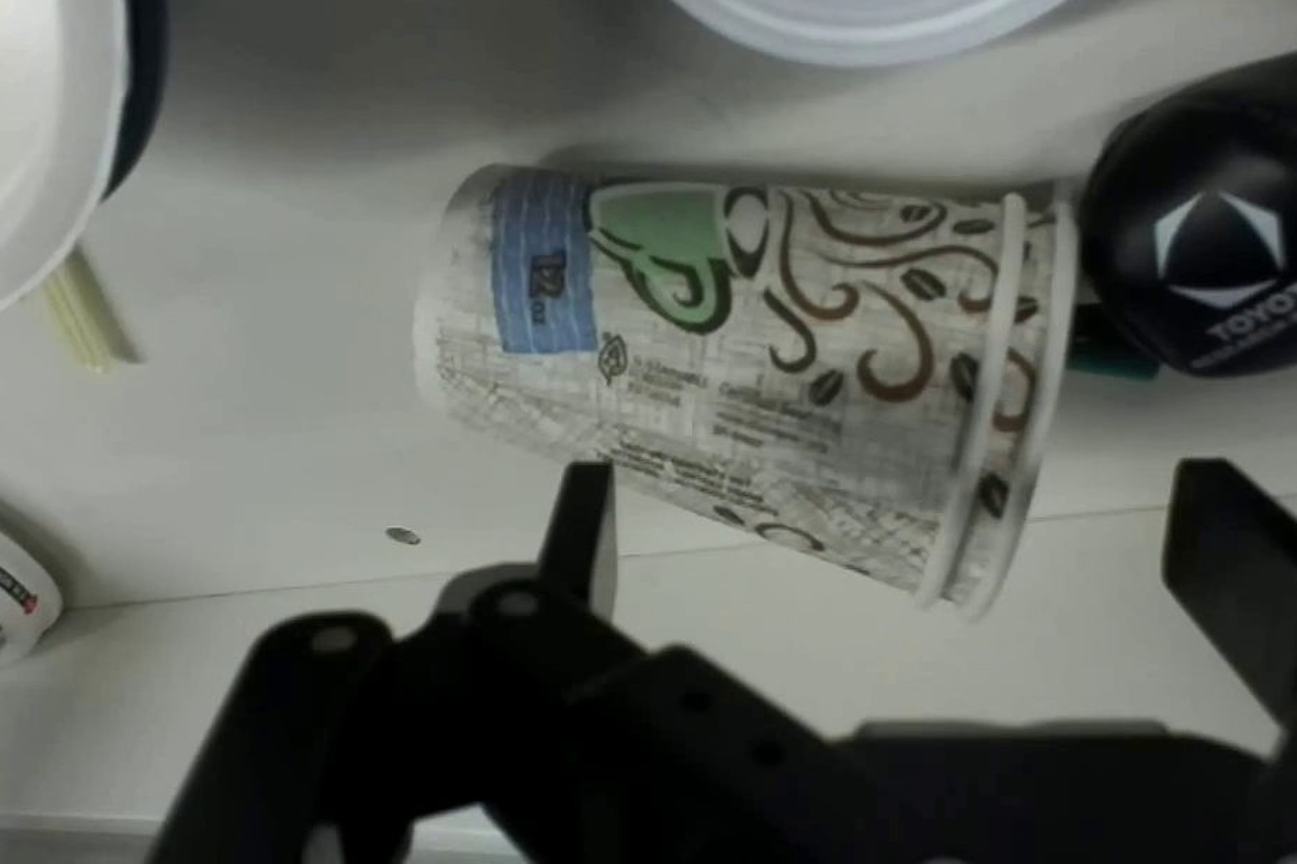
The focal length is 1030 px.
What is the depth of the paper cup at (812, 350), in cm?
20.4
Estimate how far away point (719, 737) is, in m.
0.09
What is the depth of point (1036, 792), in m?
0.09
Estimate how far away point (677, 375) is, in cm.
20.5
